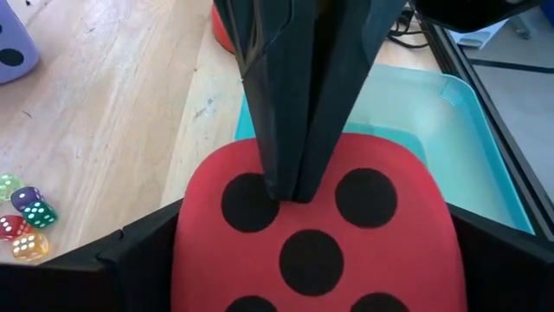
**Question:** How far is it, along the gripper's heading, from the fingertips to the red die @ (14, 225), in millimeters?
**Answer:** 82

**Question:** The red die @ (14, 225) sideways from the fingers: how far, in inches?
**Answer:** left by 8.3

